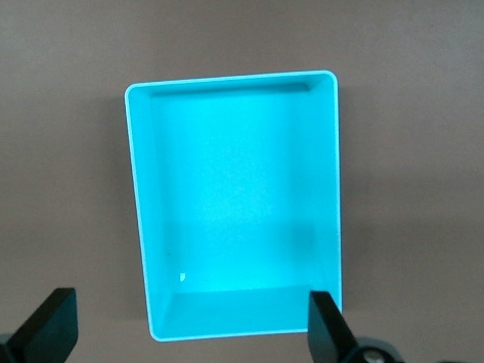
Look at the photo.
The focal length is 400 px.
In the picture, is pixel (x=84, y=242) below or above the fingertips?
above
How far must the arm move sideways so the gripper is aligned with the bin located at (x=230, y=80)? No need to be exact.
right: 2cm
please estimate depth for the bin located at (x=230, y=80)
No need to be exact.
about 46cm
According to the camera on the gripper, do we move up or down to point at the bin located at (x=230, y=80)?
up
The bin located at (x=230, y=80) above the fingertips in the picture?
yes
